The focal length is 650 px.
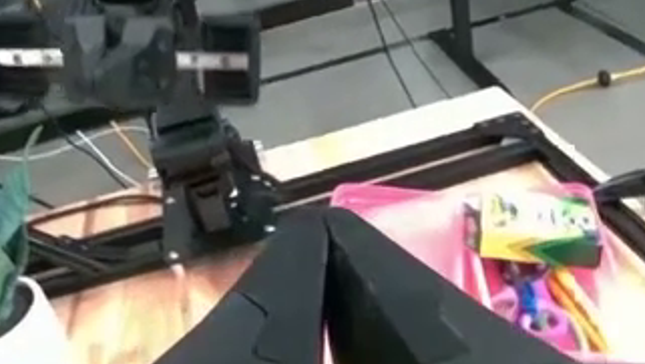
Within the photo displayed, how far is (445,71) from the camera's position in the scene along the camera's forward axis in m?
2.847

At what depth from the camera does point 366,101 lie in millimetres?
2702

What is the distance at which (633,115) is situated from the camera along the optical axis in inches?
93.32

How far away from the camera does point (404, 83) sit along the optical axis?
2.792 metres

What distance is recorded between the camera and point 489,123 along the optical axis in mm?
810

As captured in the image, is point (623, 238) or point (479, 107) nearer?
point (623, 238)

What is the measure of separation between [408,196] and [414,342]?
0.681 meters

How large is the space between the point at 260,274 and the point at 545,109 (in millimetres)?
2565

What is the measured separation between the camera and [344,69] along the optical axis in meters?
3.004

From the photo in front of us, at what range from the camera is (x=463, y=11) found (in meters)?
2.877

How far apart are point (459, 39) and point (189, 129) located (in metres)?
2.431

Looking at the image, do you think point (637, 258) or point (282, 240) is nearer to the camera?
point (282, 240)

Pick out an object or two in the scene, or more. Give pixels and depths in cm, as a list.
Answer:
- yellow-green crayon box (539, 226): 60.0 cm

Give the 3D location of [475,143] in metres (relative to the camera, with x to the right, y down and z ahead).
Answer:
(0.180, -0.047, 0.794)

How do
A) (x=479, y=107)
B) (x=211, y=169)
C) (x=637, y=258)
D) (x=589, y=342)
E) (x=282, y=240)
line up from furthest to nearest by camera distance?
(x=479, y=107) > (x=211, y=169) > (x=637, y=258) > (x=589, y=342) > (x=282, y=240)

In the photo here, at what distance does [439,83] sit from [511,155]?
2060mm

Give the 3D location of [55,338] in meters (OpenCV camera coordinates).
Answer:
(-0.253, 0.148, 0.610)

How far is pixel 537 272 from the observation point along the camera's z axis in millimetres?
602
